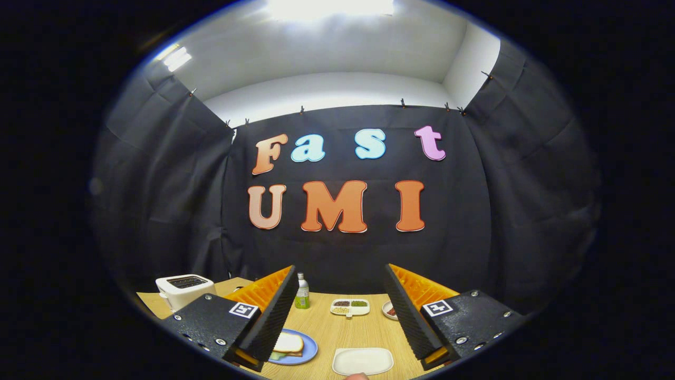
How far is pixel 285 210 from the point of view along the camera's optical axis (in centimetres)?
99.3

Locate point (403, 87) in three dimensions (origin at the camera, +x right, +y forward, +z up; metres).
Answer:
(0.698, 1.540, 1.452)

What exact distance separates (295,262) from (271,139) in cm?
99.8

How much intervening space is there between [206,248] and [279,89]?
2015 millimetres

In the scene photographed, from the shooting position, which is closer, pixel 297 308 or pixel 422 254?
pixel 297 308

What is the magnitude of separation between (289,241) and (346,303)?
51.7 centimetres

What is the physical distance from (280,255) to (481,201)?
1287 millimetres

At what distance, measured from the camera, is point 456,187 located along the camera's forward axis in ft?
2.863

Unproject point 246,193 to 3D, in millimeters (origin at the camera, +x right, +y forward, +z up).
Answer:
(-685, 1088, 27)

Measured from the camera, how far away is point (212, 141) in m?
1.014

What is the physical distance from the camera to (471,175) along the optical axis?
0.860m

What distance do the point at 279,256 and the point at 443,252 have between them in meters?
0.950

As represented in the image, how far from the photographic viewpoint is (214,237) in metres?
0.950

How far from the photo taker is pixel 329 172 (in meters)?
1.000

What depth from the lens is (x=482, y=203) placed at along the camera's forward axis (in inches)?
31.95

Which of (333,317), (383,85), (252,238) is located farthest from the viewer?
(383,85)

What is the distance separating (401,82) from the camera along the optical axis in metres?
1.578

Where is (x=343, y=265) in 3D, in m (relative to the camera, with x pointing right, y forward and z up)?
(0.000, 0.858, -0.422)

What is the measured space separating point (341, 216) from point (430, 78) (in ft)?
8.248

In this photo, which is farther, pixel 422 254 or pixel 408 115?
pixel 408 115

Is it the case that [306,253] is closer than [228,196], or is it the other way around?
[306,253]

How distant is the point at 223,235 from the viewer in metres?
1.017

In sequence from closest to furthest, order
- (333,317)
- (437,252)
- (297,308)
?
(333,317) < (297,308) < (437,252)
